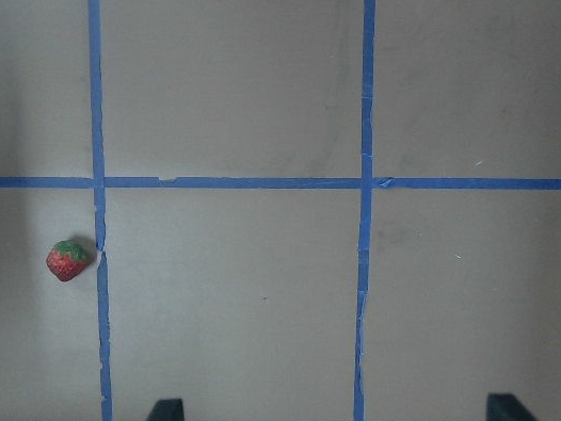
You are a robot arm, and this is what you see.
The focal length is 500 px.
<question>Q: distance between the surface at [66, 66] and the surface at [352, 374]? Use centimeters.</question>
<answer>38.5</answer>
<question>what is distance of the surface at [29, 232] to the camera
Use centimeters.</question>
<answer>46.4</answer>
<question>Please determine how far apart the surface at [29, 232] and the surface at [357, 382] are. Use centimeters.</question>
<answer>33.9</answer>
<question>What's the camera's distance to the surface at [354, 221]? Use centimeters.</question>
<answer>45.6</answer>
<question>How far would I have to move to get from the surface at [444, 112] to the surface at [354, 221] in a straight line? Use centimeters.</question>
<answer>12.6</answer>
